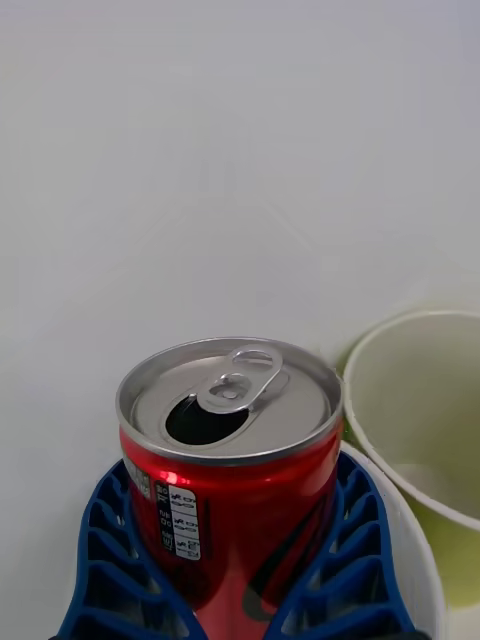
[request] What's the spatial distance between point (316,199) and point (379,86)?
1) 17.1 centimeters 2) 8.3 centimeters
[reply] 2)
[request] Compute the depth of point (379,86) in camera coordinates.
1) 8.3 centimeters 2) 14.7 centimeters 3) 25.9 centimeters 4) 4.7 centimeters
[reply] 3)
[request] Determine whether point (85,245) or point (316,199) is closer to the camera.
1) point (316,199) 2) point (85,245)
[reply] 2)
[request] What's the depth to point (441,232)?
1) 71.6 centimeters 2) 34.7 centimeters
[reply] 2)
